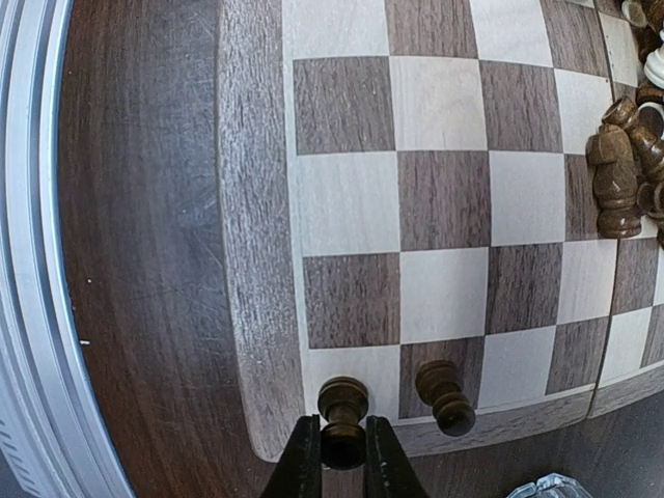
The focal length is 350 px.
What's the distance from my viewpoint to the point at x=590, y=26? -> It's 9.3 centimetres away.
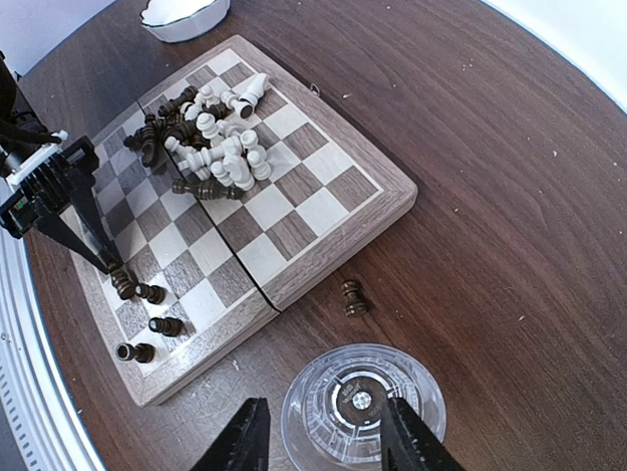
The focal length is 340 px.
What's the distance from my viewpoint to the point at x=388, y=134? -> It's 30.7 centimetres away.
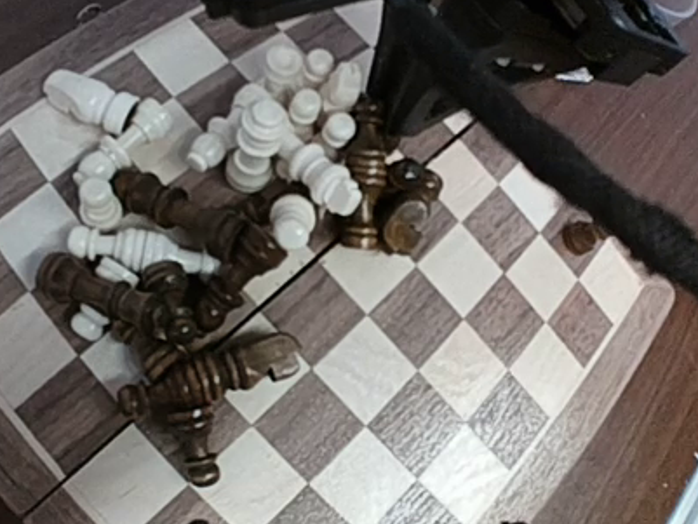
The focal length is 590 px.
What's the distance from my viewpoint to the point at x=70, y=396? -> It's 18.3 centimetres away.
